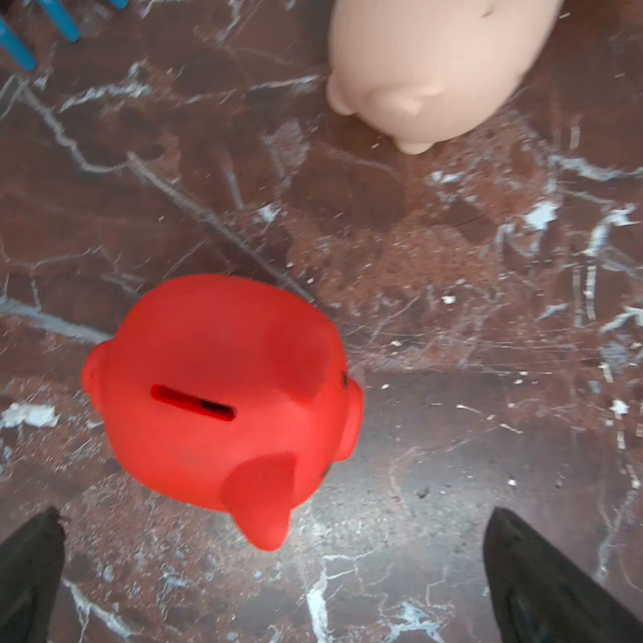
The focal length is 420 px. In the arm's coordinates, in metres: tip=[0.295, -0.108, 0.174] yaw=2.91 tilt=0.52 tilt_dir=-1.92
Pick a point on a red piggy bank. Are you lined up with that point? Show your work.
Red piggy bank: pixel (229, 400)
Spot straight below the gripper: (260, 450)
Offset right in the image ≈ -0.011 m
Offset up in the image ≈ 0.018 m
Image right, in the arm's axes = (cos(yaw), sin(yaw)) = (cos(2.91), sin(2.91)) = (-0.973, 0.230)
Image up, in the arm's axes = (-sin(yaw), cos(yaw)) = (-0.230, -0.973)
Move = offset right · image right + offset up · image up = -0.011 · (-0.973, 0.230) + 0.018 · (-0.230, -0.973) = (0.007, -0.020) m
Goal = tip + move = (0.295, -0.108) + (0.007, -0.020) = (0.302, -0.128) m
Length of the move = √(0.007² + (-0.020)²) = 0.021 m
Lined up (within 0.02 m)? 0.021 ≥ 0.02, so no
